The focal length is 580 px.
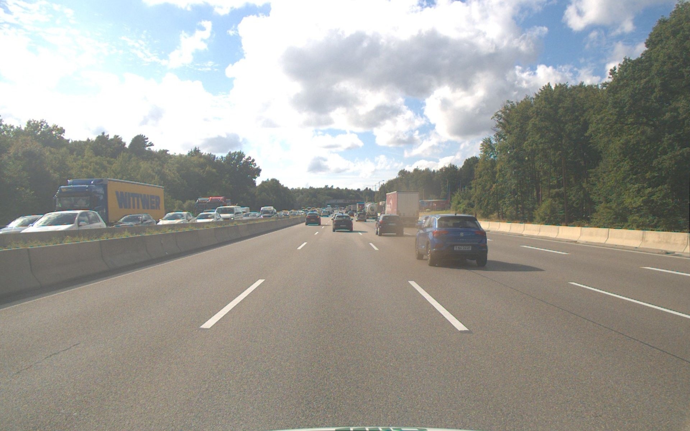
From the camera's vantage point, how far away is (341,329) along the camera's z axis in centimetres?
782

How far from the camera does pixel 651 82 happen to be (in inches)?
2156

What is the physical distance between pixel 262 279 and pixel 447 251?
538 centimetres

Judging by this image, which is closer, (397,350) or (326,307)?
(397,350)

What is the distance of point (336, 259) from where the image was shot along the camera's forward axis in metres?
19.7

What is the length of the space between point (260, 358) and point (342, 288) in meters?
6.05

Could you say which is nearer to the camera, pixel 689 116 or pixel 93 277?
pixel 93 277

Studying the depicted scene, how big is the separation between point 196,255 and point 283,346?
50.9 feet

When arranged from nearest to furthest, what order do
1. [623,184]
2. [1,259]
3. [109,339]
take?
[109,339], [1,259], [623,184]

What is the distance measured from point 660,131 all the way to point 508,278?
47628 millimetres

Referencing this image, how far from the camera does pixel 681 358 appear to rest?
6.23m

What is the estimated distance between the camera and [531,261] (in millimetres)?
19191

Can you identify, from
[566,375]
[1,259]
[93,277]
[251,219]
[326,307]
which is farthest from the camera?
[251,219]

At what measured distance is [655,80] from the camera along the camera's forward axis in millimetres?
54459

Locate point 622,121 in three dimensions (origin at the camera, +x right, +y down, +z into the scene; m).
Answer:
(28.04, -8.94, 59.93)

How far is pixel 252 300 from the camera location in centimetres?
1024

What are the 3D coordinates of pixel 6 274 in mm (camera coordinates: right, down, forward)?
(-6362, 1094, 10714)

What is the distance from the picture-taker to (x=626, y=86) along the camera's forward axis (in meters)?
59.8

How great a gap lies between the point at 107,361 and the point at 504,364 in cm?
411

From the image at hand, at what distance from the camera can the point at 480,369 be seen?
5784 mm

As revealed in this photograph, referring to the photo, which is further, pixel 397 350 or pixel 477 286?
pixel 477 286

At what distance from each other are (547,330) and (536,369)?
2.05 m

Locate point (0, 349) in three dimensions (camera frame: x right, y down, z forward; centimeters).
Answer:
(-392, 146, 649)
